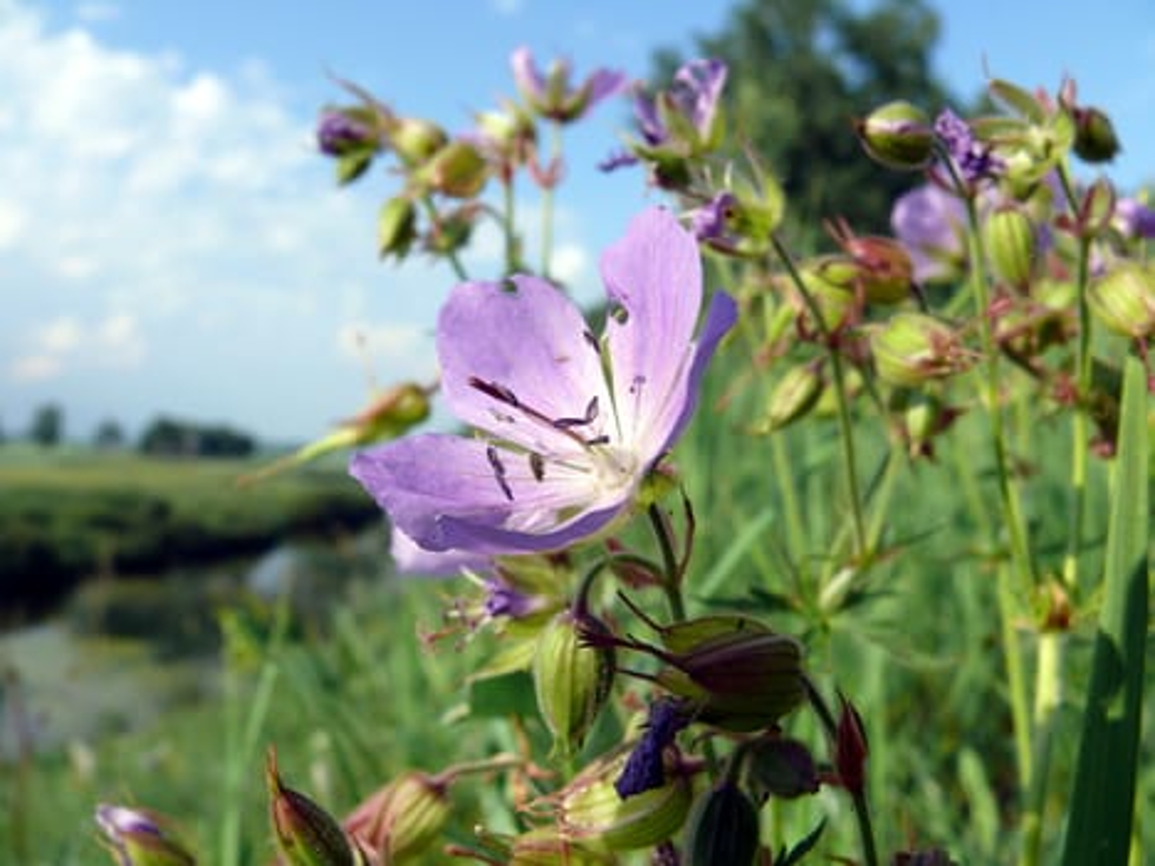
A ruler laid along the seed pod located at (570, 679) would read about 1.1 centimetres.
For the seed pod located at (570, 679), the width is 0.6 centimetres.
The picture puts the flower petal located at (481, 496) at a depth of 16.6 centimetres.
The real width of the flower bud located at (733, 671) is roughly 0.8 centimetres.
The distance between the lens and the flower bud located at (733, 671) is 14.2 centimetres.
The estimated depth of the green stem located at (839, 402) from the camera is 21.7 centimetres.
